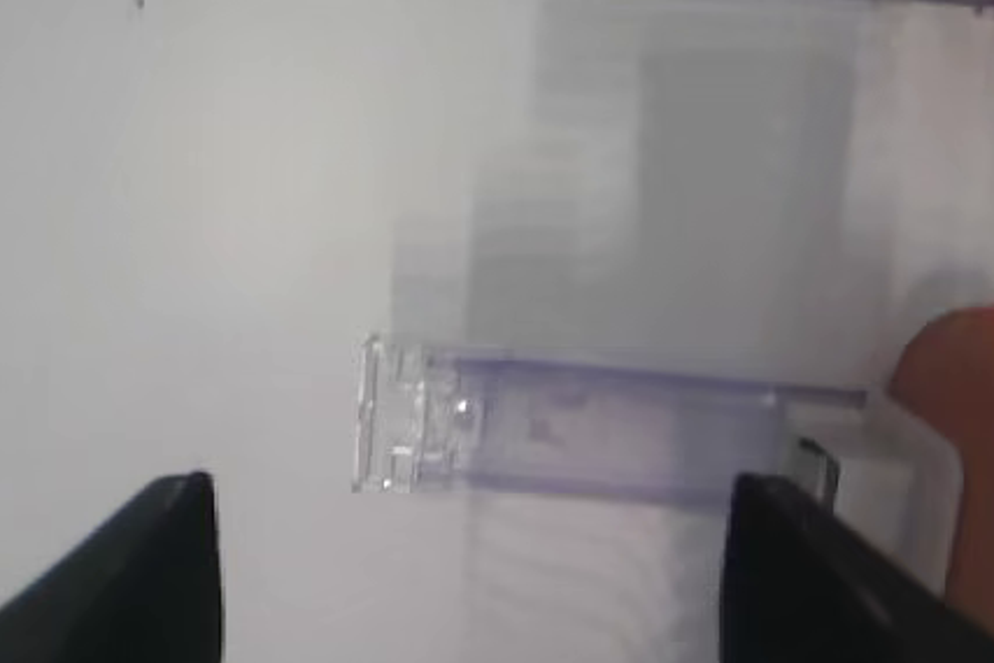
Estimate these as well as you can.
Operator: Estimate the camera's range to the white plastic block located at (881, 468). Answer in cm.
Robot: About 24.6 cm
